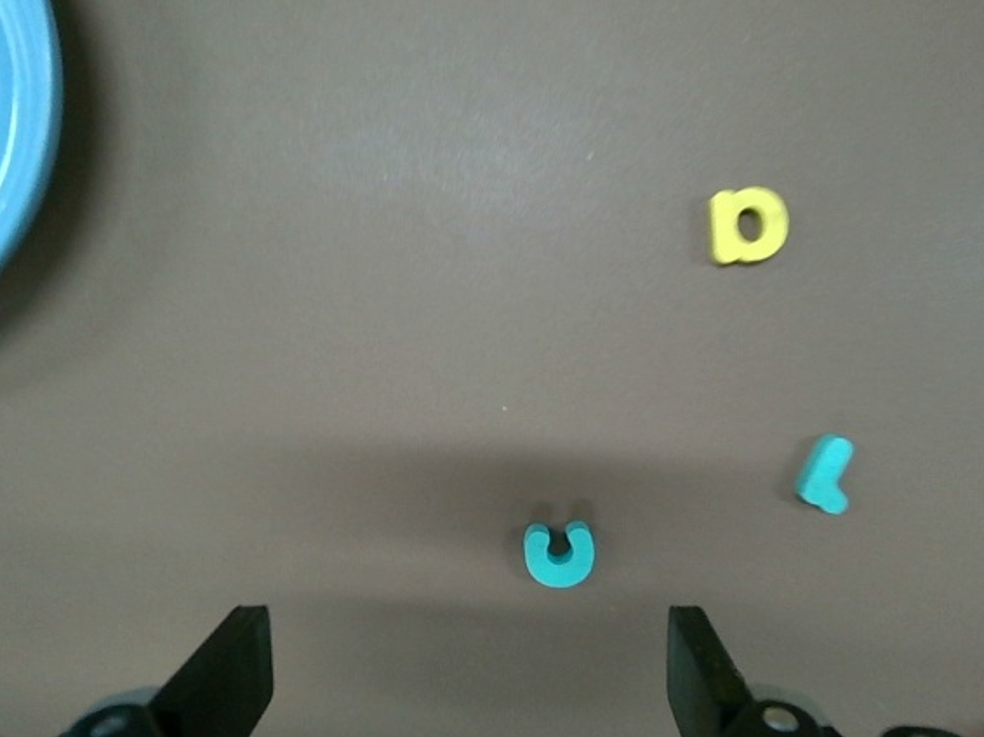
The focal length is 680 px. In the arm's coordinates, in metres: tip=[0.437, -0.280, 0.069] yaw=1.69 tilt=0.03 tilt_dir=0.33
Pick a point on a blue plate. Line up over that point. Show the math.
Blue plate: at (7, 92)
Where the gripper would land: (482, 515)
Gap right in the picture ≈ -0.149 m
Gap up in the picture ≈ 0.146 m
Picture right, in the arm's axes = (cos(yaw), sin(yaw)) = (cos(1.69), sin(1.69)) = (-0.119, 0.993)
Picture up, in the arm's axes = (-sin(yaw), cos(yaw)) = (-0.993, -0.119)
Move = gap right · picture right + gap up · picture up = -0.149 · (-0.119, 0.993) + 0.146 · (-0.993, -0.119) = (-0.127, -0.165) m
Goal = tip + move = (0.437, -0.280) + (-0.127, -0.165) = (0.310, -0.445) m
Length of the move = √((-0.127)² + (-0.165)²) = 0.208 m
Lined up to begin with (within 0.02 m)? 0.208 ≥ 0.02, so no
